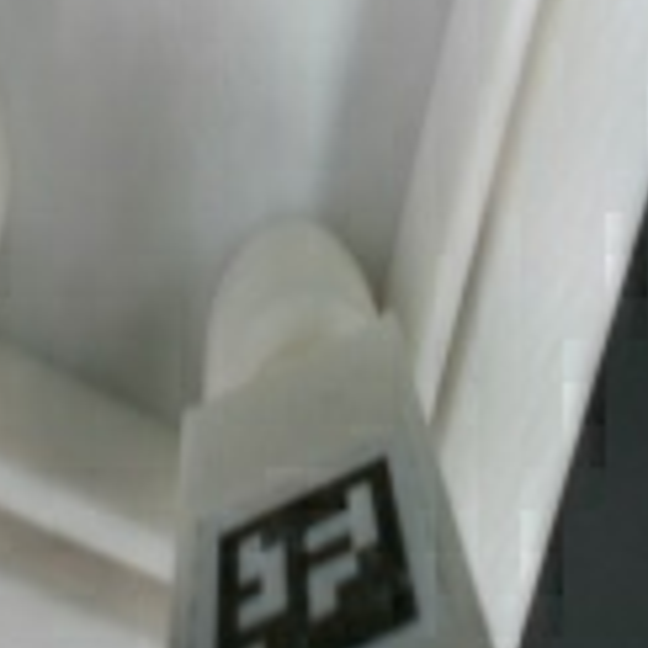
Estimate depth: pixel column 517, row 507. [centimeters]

13.9 cm

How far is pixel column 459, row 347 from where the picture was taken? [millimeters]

134 mm

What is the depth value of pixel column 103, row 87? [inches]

5.7 in

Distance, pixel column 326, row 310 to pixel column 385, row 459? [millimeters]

37 mm

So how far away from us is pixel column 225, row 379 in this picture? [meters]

0.138 m

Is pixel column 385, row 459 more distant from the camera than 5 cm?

yes

